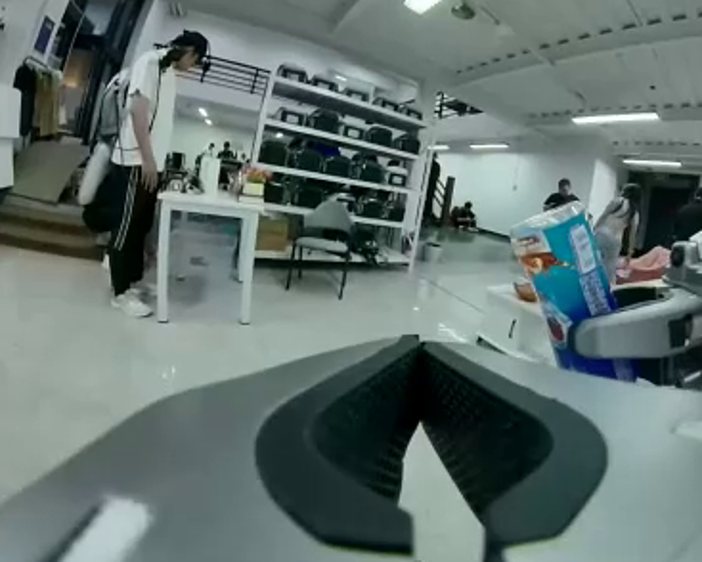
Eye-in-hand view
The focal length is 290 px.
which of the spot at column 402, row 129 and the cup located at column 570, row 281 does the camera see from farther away the spot at column 402, row 129
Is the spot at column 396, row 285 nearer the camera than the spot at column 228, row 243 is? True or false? false
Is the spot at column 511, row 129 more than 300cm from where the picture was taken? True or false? true
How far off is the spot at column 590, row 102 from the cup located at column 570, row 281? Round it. 513cm
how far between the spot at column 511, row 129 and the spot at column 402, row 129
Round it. 252cm
